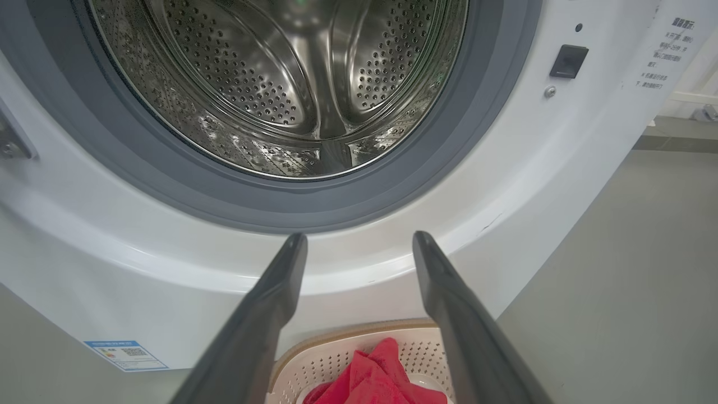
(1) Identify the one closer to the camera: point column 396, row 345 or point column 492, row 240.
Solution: Point column 492, row 240
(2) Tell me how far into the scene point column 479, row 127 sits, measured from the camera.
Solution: About 21.5 cm
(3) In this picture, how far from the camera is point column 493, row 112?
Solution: About 20.8 cm
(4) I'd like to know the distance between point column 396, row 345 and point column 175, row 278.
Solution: About 30.5 cm
